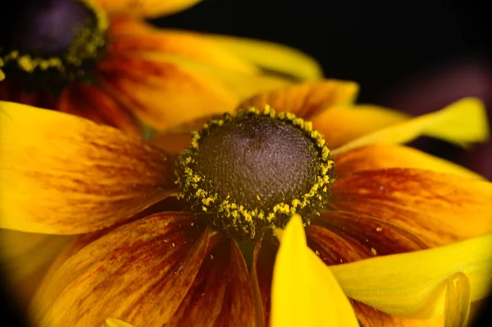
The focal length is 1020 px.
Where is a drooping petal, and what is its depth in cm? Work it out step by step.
Pixel: (433, 124)
Opposite edges: (331, 152), (485, 117)
Span in the image = sqrt((485 - 331)^2 + (152 - 117)^2) = 158 px
True span ≈ 2.3 cm
Depth = focal length * true span / span in the image = 1020 * 2.3 / 158 = 14.8 cm
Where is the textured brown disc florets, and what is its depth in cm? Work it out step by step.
Pixel: (255, 172)
Opposite edges: (178, 180), (332, 164)
Span in the image = sqrt((332 - 178)^2 + (180 - 164)^2) = 155 px
True span ≈ 1.9 cm
Depth = focal length * true span / span in the image = 1020 * 1.9 / 155 = 12.5 cm
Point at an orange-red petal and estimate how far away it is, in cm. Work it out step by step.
Pixel: (306, 97)
Opposite edges: (239, 106), (357, 90)
Span in the image = sqrt((357 - 239)^2 + (106 - 90)^2) = 119 px
True span ≈ 1.7 cm
Depth = focal length * true span / span in the image = 1020 * 1.7 / 119 = 14.6 cm
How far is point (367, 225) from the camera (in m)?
0.128
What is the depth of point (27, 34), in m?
0.137
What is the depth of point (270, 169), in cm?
12.3
